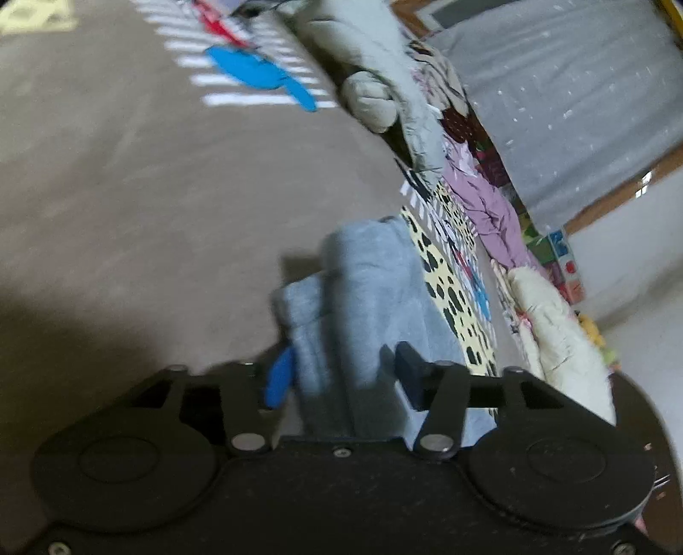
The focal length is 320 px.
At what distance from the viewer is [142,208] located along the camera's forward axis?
112 millimetres

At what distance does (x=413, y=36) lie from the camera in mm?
1178

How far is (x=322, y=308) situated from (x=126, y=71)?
185 millimetres

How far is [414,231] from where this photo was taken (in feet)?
1.40

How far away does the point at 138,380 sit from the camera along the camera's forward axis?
0.275ft

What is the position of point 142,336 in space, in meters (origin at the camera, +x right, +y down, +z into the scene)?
(-0.069, 0.021, 0.092)

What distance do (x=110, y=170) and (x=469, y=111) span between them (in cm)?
153.9

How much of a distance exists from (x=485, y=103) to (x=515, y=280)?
0.84 metres

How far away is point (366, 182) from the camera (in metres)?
0.35

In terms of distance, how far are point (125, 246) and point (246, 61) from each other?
261mm

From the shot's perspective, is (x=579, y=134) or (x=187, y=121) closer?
(x=187, y=121)

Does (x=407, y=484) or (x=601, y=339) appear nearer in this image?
(x=407, y=484)

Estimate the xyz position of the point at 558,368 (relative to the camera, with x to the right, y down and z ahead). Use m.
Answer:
(0.694, 0.302, 0.820)

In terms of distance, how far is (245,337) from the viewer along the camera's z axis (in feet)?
0.43

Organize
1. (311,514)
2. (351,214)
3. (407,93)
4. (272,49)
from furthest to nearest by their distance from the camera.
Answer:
(407,93) → (272,49) → (351,214) → (311,514)

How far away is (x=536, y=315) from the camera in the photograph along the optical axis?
0.95m

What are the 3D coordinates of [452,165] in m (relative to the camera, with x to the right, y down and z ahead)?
(0.393, -0.393, 1.043)

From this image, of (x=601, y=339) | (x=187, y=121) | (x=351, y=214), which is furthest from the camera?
(x=601, y=339)

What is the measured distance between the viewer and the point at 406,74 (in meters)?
0.48

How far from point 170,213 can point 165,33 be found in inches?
7.36

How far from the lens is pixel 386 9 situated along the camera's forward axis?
1.562 ft

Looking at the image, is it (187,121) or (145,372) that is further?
(187,121)

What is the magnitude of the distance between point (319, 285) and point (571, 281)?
1.90 m
